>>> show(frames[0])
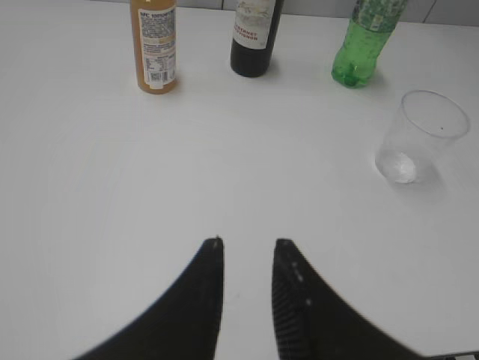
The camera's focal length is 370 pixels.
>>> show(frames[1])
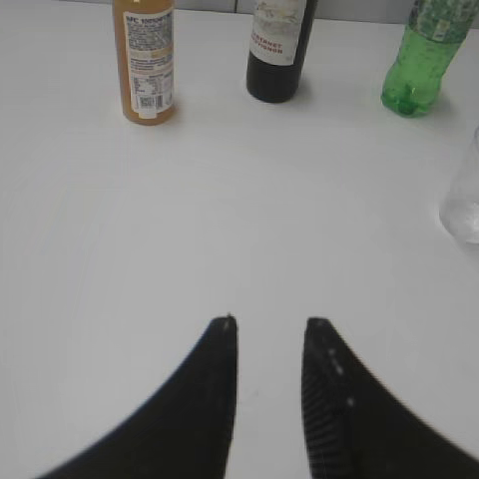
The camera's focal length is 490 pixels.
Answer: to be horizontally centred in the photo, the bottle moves left.
